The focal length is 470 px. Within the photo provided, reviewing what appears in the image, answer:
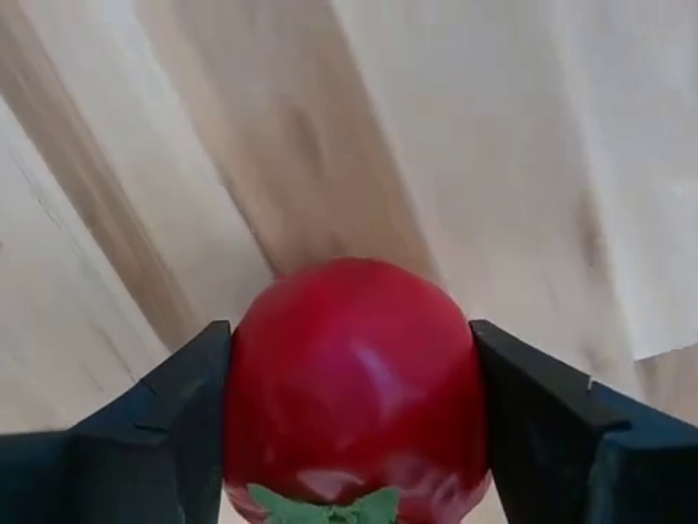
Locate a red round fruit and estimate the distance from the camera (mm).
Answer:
(352, 386), 84 mm

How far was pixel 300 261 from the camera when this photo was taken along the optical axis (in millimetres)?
134

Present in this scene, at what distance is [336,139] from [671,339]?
11.1 cm

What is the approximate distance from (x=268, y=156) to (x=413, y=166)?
3.8 centimetres

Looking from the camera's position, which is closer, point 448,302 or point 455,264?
point 448,302

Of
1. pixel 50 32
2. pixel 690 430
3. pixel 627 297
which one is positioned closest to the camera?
pixel 690 430

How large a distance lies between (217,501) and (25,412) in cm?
12.6

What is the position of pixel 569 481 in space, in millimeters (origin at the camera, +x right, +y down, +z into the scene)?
(31, 31, 69)

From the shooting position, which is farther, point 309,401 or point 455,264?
point 455,264

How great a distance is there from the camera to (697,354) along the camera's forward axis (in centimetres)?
14.2

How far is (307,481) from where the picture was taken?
0.081m

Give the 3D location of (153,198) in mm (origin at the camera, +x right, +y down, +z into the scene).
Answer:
(-54, -18, 127)

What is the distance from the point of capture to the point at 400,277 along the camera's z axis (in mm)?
103

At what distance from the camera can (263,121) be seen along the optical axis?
4.66 inches

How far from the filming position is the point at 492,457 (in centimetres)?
9.1

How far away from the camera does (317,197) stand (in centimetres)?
12.6

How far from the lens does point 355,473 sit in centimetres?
8.2

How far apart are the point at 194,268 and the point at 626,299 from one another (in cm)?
12.2
